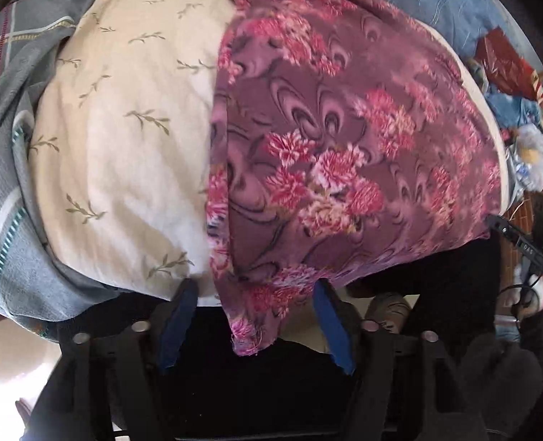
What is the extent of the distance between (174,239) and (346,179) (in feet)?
0.29

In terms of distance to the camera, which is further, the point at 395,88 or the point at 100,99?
the point at 395,88

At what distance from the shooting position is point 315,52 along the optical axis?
0.351 ft

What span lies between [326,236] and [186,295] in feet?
0.24

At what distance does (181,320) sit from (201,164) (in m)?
0.07

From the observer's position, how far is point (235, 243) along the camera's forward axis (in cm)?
9.3

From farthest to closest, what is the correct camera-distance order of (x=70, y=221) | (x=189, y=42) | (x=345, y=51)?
1. (x=345, y=51)
2. (x=189, y=42)
3. (x=70, y=221)

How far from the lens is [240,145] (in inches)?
3.63

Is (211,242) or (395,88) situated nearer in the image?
(211,242)

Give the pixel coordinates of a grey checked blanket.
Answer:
[4, 169]

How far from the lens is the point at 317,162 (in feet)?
0.34

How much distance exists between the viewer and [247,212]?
93 millimetres

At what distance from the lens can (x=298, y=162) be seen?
10.1 cm

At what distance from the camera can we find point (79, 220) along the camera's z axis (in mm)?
68

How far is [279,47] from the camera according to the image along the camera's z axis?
0.318 ft

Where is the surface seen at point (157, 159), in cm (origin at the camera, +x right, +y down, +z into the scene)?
(-4.8, -2.6, 8.2)

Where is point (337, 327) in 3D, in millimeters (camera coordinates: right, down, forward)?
(27, 42, 79)

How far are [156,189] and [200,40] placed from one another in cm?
9.5
